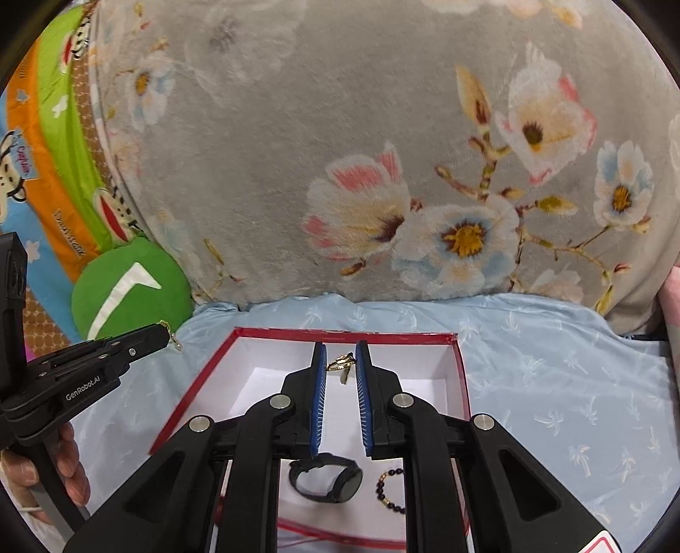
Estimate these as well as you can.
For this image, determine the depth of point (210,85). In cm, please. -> The camera is 27.7 cm from point (210,85).
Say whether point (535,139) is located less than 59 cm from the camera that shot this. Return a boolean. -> true
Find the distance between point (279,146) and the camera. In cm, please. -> The camera is 33.2 cm from point (279,146).
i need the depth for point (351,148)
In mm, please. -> Around 315 mm.
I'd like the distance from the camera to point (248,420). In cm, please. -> Somewhere near 6.8 cm.
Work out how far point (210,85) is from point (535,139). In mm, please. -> About 474 mm apart.
